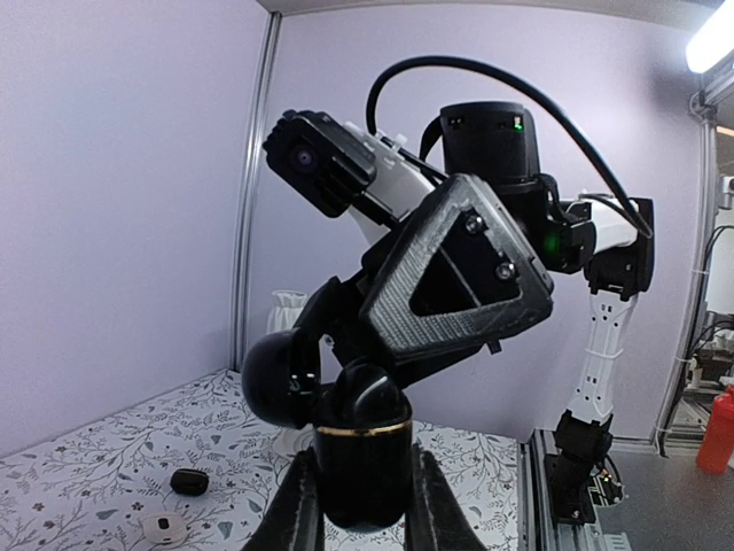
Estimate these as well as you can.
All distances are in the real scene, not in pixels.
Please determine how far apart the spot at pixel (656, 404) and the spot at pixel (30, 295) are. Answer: 1.175 metres
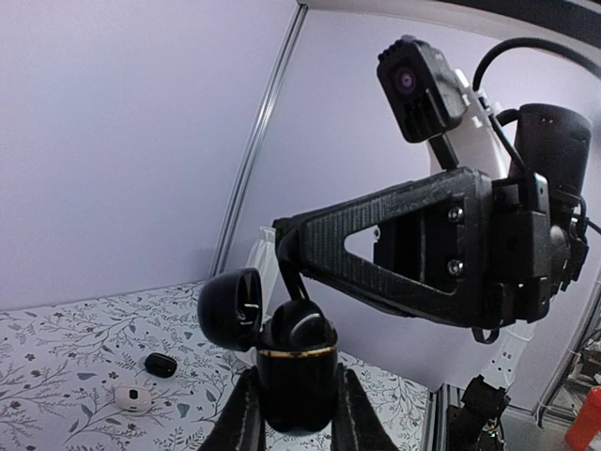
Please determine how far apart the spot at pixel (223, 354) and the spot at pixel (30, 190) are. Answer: 0.478 metres
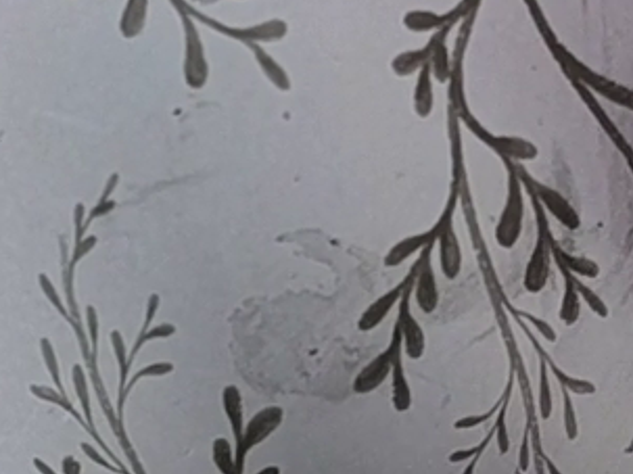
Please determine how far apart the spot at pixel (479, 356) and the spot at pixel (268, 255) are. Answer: 0.031 metres
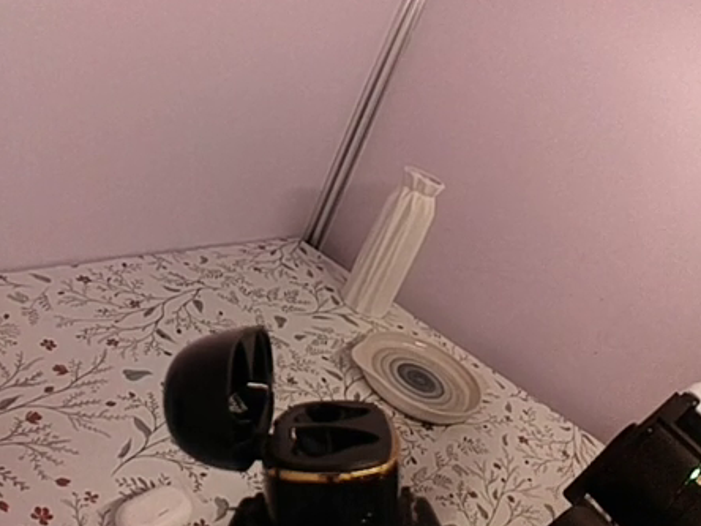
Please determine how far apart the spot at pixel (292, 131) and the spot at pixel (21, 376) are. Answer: 0.591 metres
